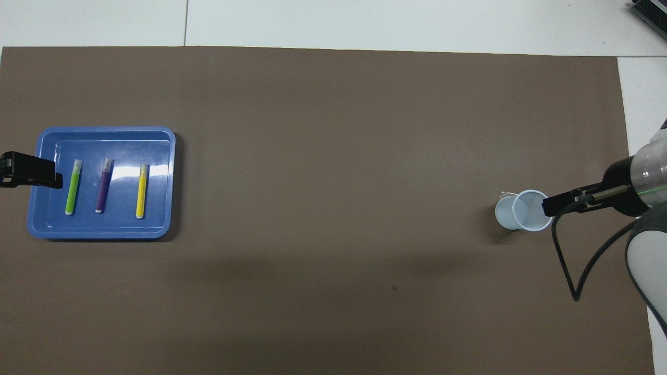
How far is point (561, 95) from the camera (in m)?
0.926
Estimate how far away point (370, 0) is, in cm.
96.0
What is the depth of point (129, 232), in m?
0.833
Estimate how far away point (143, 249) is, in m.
0.849
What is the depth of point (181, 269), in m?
0.845
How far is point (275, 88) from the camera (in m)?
0.923
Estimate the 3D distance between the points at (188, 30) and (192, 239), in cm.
54.6
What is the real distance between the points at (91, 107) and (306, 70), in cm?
55.0
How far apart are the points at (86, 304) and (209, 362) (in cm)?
31.3
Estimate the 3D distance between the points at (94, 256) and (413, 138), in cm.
82.4
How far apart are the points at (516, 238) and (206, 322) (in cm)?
76.4
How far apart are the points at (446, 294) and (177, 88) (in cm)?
83.8
